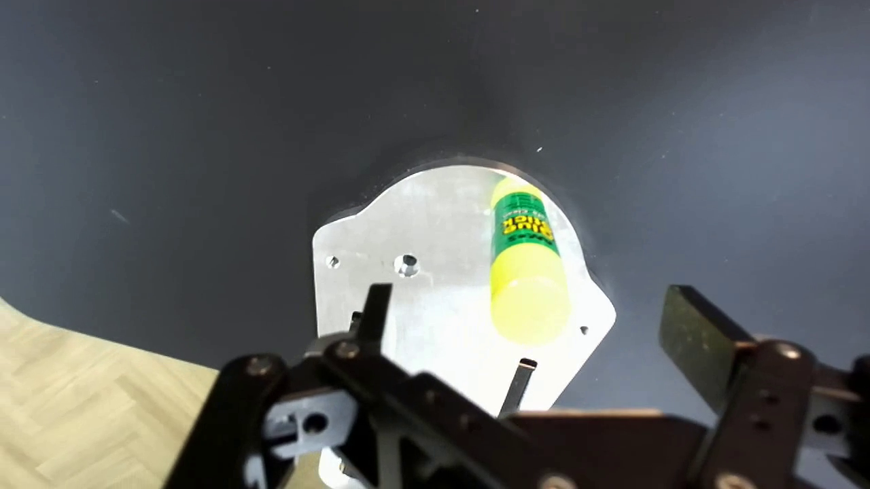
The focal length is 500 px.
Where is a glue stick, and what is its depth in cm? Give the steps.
Location: (525, 271)
Edge pixels: (491, 264), (562, 262)
Apparent size = √((562 − 491)² + (264 − 262)²) = 71 px
Real size ≈ 3.0 cm
Depth = focal length × real size ÷ apparent size = 500 × 3.0 ÷ 71 = 21.1 cm
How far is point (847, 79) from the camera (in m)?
0.252
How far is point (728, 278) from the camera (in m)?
0.303
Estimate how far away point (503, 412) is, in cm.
35.9
